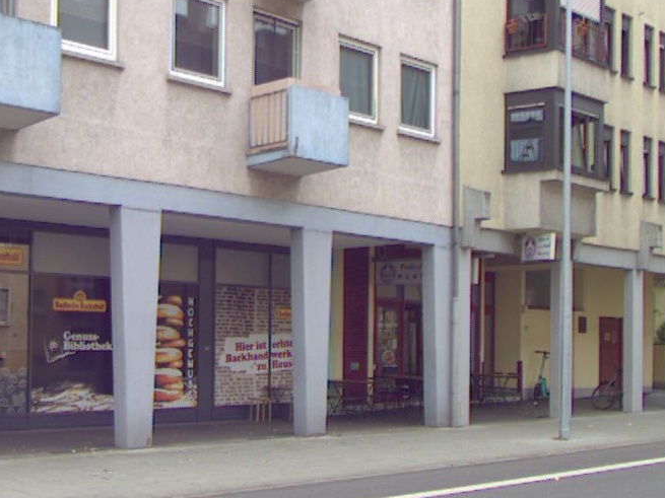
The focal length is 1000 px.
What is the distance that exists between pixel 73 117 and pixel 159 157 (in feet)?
5.36

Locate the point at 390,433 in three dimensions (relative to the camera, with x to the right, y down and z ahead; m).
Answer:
(0.91, 2.91, 16.64)

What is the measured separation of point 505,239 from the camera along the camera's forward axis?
21.7 meters

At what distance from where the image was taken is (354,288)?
22.7 meters

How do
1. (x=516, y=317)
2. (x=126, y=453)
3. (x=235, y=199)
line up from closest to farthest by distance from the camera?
(x=126, y=453), (x=235, y=199), (x=516, y=317)

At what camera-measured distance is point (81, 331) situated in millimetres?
17002

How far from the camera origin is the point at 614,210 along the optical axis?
2533 centimetres

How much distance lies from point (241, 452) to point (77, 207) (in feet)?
16.2

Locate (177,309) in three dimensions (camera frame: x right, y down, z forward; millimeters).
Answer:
(-2938, 1091, 18731)

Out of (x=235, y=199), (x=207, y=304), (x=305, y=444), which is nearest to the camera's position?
(x=305, y=444)

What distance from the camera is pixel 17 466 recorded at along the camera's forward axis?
447 inches

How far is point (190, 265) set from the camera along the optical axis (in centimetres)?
1916

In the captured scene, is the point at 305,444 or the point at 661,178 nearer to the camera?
the point at 305,444

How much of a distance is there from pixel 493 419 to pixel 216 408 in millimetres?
5315

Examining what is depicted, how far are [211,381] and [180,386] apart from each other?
899mm

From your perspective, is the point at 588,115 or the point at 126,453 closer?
the point at 126,453

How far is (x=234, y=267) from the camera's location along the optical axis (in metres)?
19.8

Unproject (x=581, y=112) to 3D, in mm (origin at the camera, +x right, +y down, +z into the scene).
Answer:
(5022, -2706, 22589)

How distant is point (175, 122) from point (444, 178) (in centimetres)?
683

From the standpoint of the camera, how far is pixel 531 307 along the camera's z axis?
28.4 m

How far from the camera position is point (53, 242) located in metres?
16.6

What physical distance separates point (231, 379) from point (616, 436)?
6942 mm

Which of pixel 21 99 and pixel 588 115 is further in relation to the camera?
pixel 588 115
